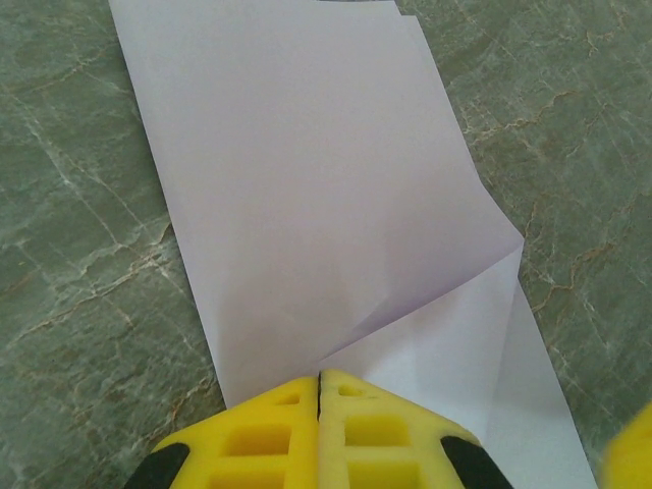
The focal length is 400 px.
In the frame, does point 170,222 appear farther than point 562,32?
No

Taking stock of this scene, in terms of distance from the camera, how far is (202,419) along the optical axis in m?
0.086

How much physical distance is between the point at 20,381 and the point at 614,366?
0.168 meters

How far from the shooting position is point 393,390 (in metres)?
0.103

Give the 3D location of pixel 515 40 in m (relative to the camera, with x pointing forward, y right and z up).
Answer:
(0.157, 0.077, 0.081)

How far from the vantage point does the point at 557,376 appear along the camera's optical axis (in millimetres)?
125

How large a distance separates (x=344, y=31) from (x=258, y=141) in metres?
0.050

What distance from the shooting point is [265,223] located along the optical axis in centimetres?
10.1

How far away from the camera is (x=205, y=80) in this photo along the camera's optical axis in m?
0.104

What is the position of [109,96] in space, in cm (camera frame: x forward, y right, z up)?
(9.5, -5.1, 3.6)

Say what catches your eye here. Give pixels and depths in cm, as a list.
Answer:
- paper (306, 183): 10.8 cm

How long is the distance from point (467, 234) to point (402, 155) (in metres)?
0.032

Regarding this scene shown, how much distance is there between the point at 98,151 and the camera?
0.091m

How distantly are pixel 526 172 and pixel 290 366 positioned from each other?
0.351 ft

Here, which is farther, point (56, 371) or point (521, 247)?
point (521, 247)

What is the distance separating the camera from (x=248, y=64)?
10.9 centimetres

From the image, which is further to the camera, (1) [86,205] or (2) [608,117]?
(2) [608,117]

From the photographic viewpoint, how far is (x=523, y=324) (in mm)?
124
